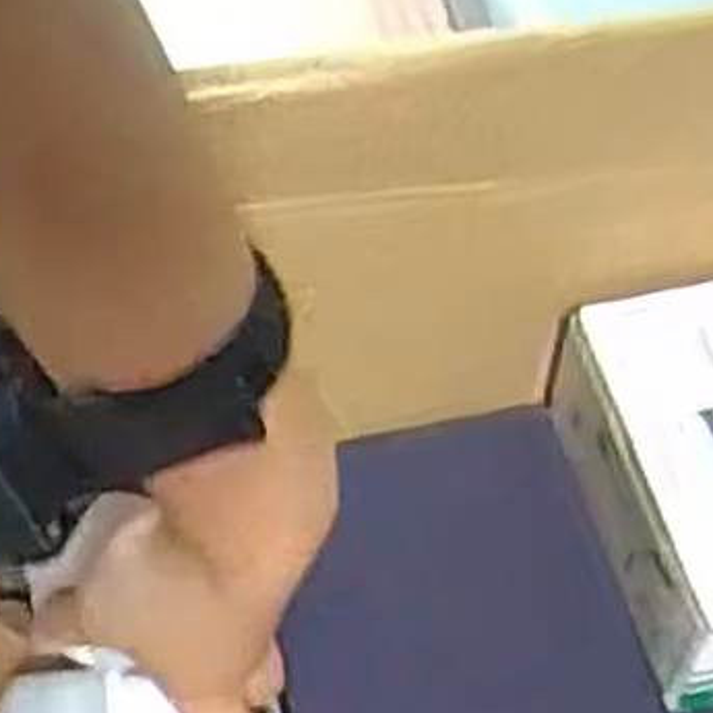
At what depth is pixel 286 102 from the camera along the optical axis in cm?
44.9

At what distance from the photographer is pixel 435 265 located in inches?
20.98

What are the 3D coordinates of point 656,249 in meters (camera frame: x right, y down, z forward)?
(0.101, -0.036, 0.549)

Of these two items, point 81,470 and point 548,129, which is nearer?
point 81,470

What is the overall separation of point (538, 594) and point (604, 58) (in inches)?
7.62

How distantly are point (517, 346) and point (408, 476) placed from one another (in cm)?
6.1

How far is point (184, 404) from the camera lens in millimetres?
376

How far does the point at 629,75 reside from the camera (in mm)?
471

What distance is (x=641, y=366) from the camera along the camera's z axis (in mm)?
528

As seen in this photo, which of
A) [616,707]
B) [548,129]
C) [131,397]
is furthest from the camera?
[616,707]

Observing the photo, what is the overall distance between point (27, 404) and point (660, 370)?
23.0 centimetres

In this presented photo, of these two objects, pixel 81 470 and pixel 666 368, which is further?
pixel 666 368

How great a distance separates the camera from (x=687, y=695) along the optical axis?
1.721ft

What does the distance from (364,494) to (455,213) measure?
4.53 inches

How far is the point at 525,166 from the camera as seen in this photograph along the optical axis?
50.0cm

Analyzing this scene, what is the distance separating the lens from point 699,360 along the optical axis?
53.8 cm

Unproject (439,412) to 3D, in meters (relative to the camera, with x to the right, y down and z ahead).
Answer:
(0.030, 0.020, 0.595)

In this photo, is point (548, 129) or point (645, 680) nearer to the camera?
point (548, 129)

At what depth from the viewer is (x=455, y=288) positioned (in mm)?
545

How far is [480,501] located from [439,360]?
0.052m

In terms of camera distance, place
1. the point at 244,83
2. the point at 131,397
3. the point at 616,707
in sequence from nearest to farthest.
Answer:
the point at 131,397
the point at 244,83
the point at 616,707

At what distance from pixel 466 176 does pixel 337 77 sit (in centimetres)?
7.0

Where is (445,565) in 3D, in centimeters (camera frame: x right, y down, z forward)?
(3.1, 7.3, 56.6)
